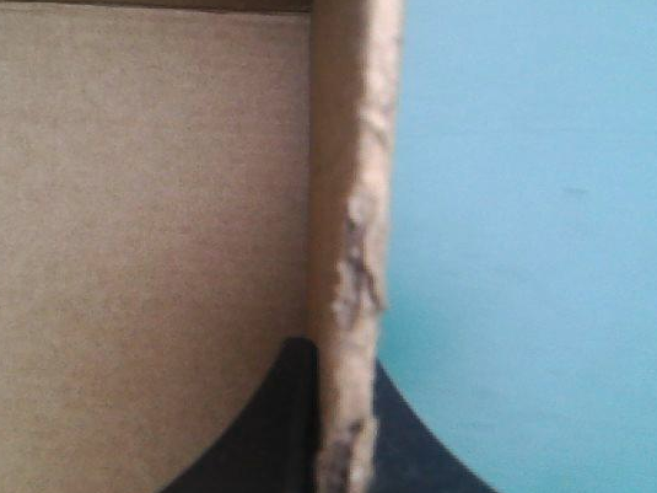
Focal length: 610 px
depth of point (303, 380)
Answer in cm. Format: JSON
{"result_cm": 10.0}

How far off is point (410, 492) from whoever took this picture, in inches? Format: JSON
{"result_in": 2.8}

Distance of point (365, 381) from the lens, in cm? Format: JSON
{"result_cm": 8.4}

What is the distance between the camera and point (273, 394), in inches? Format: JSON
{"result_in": 3.7}

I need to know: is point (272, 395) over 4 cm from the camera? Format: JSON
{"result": true}

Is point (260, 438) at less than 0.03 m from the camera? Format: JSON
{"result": false}

